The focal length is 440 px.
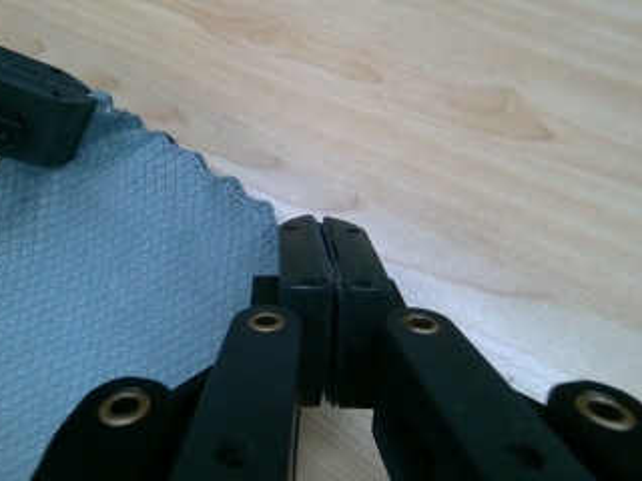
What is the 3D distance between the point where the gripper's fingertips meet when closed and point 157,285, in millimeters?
45

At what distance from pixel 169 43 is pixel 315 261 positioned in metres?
0.16

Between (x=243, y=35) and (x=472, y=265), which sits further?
(x=243, y=35)

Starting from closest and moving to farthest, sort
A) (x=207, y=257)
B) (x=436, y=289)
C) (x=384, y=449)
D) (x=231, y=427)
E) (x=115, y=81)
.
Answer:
(x=231, y=427) < (x=384, y=449) < (x=207, y=257) < (x=436, y=289) < (x=115, y=81)

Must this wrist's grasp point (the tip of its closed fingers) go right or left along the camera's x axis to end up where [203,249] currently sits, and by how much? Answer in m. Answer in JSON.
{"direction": "left", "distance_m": 0.031}

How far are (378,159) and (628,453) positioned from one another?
12.4 centimetres

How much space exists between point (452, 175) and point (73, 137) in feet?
0.40

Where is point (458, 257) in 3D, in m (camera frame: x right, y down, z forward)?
(0.044, 0.006, 0.145)

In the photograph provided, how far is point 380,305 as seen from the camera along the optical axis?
78mm

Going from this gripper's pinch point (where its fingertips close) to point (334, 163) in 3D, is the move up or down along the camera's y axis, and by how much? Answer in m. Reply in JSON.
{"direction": "up", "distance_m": 0.035}

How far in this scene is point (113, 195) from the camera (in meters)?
0.12

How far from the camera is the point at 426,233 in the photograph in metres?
0.15

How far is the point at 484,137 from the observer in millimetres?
168

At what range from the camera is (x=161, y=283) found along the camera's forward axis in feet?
0.39

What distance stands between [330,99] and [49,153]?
108 mm

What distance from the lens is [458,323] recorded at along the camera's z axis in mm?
134

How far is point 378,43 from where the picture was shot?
193mm

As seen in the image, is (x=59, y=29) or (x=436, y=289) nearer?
(x=436, y=289)

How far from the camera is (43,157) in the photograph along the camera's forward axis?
106 millimetres

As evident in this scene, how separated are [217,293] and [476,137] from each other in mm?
113

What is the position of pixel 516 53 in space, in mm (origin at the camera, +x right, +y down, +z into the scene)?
(82, -79, 190)

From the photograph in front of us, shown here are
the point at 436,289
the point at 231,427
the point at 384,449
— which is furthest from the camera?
the point at 436,289

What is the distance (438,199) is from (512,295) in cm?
3.9

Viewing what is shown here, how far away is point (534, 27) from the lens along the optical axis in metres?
0.20

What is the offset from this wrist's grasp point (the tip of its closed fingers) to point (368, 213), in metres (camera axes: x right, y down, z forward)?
(0.017, -0.016, 0.040)

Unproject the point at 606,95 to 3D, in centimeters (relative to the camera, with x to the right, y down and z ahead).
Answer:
(11.0, -5.7, 17.9)

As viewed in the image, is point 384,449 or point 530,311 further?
point 530,311
